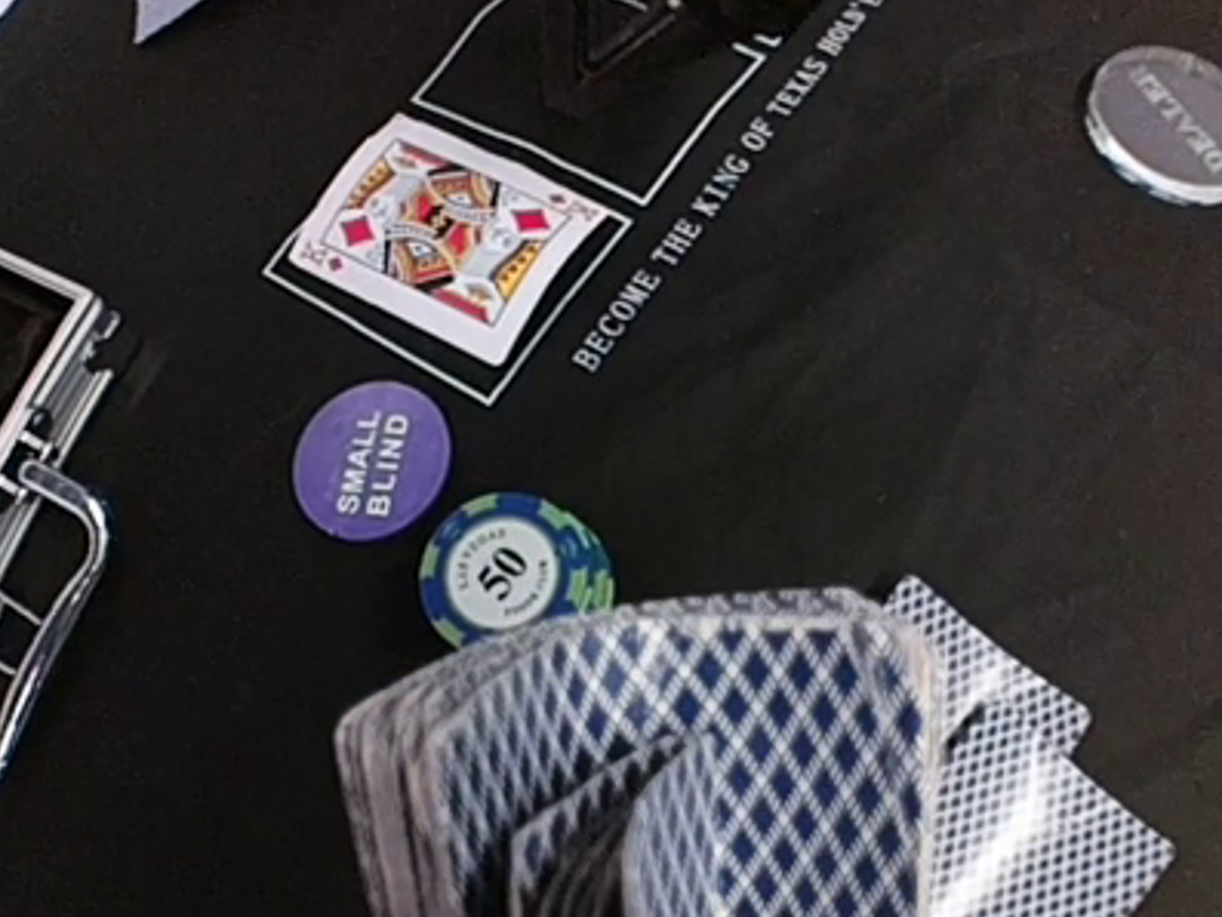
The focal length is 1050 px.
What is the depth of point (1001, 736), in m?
0.245
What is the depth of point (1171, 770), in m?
0.240
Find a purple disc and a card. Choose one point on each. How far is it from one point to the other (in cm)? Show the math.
Purple disc: at (373, 450), depth ≈ 28.1 cm
Card: at (429, 229), depth ≈ 30.0 cm
Difference in the image plane ≈ 7.0 cm
Depth difference = 30.0 − 28.1 = 1.9 cm
Total distance = √(difference in the image plane² + depth difference²) = √(7.0² + 1.9²) = 7.3 cm
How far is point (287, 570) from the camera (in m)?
0.275
